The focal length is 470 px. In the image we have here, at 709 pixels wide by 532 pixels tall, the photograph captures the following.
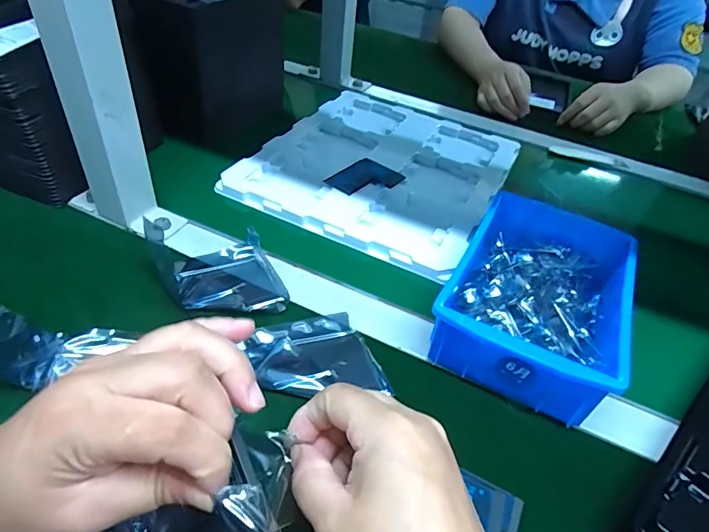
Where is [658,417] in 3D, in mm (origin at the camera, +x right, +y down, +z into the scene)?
(234, 116, 362)

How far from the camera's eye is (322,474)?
0.685ft

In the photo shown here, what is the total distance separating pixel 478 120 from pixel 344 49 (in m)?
0.239

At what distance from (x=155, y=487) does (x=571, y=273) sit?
36.8 cm

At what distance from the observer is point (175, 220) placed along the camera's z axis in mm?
477

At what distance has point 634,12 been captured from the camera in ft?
3.001

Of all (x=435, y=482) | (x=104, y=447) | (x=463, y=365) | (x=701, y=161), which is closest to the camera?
(x=104, y=447)

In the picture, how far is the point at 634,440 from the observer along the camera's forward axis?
342mm

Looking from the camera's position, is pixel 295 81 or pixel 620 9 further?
pixel 620 9

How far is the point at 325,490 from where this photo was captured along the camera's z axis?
0.660ft

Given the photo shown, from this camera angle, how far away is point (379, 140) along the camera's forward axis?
2.070ft

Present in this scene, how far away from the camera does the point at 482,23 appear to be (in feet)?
3.404

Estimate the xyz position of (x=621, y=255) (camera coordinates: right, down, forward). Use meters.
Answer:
(0.240, -0.009, 0.425)

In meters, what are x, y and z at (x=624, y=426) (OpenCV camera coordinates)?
(0.201, 0.119, 0.350)

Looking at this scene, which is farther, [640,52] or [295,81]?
[640,52]

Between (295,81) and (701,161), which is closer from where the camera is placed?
(701,161)

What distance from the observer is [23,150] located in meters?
0.440

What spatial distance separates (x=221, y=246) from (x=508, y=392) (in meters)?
0.287

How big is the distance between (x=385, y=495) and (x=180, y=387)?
0.088 metres

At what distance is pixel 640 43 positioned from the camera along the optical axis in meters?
0.929

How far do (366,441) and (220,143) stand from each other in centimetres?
55.1

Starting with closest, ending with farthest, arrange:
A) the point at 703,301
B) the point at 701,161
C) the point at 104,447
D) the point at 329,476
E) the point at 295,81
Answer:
1. the point at 104,447
2. the point at 329,476
3. the point at 703,301
4. the point at 701,161
5. the point at 295,81

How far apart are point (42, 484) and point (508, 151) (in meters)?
0.639
